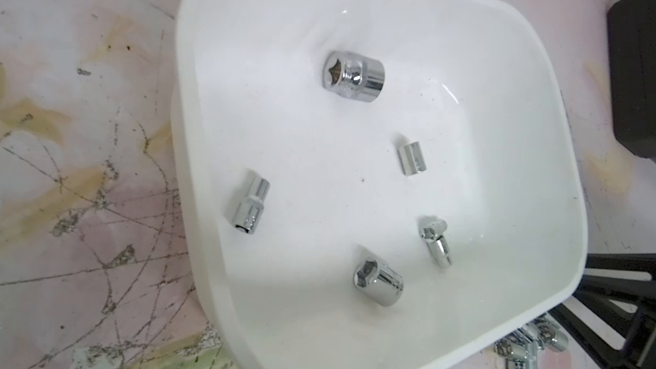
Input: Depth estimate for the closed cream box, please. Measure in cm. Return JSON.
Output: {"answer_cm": null}
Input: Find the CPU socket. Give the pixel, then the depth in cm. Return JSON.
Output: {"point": null, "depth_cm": null}
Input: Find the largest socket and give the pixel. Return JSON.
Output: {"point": [353, 77]}
